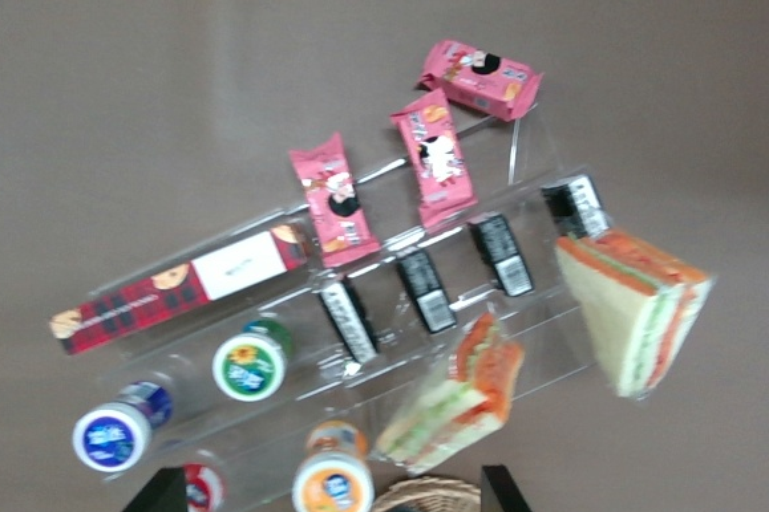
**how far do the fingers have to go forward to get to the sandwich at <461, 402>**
The sandwich at <461, 402> is 7.0 in ahead.

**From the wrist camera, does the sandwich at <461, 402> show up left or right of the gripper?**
Right.

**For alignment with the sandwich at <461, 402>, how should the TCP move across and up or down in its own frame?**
You'd move 2.7 in to the right and 1.6 in down.

